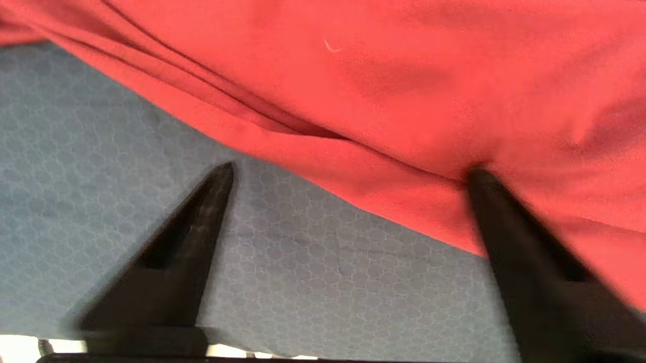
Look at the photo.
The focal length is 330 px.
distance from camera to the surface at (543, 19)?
11.7 cm
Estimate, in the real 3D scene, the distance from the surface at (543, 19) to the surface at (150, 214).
17.8 cm
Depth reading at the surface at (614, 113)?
12.4 cm
